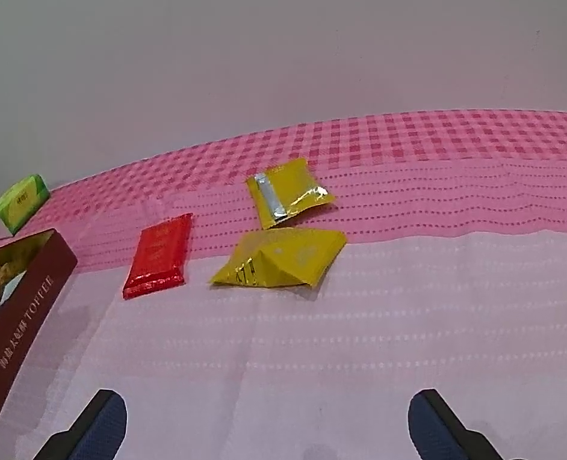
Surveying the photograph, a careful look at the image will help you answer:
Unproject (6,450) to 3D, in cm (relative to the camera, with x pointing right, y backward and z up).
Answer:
(-23.2, -20.3, -17.3)

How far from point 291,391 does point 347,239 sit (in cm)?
14.4

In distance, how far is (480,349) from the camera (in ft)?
0.642

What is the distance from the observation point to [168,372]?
0.790ft

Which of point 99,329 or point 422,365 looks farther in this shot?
point 99,329

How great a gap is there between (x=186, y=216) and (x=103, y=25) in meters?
0.384

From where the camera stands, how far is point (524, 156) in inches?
14.01

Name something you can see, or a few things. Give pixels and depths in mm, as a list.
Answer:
- red packet (161,255): 339 mm
- pink cloth (389,351): 214 mm
- green tissue box (19,201): 590 mm

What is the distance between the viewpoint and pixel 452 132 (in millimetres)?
431

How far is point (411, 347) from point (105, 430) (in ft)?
0.601

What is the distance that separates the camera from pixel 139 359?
25.7 cm

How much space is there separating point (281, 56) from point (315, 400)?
1.517 ft

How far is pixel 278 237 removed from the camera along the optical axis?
0.307 meters

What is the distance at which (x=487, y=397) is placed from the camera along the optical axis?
17.0cm

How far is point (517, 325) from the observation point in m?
0.201

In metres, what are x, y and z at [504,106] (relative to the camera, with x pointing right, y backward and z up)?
(0.330, -0.468, 0.200)

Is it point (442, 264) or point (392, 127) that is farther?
point (392, 127)

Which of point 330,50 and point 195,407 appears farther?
point 330,50
